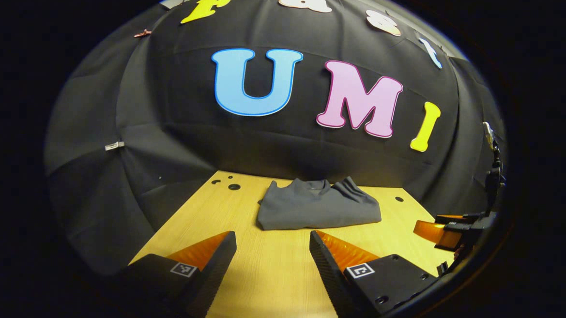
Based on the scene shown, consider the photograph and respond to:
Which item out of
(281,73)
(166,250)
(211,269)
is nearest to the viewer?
(211,269)

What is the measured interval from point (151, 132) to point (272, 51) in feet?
2.151

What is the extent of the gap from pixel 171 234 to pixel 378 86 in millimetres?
922

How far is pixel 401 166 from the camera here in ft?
2.103

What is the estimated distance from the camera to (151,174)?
53.5 centimetres

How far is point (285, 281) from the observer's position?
9.45 inches

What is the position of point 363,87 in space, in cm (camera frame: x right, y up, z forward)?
(31.6, 31.6, 48.2)

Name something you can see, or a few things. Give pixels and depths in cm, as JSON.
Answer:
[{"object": "tabletop", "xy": [274, 277], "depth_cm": 25.0}]

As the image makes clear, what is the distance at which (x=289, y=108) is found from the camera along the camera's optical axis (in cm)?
55.8

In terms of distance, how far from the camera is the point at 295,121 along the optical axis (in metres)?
0.583

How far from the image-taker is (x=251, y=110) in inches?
22.16

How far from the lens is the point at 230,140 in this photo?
25.21 inches

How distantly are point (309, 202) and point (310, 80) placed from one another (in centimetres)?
49.8

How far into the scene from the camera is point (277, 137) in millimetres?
626

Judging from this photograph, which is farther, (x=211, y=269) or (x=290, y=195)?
(x=290, y=195)

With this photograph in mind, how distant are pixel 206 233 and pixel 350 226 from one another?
0.453 metres

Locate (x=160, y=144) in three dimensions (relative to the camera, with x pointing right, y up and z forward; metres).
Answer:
(-0.577, 0.084, 0.561)

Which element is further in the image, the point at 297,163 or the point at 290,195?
the point at 297,163
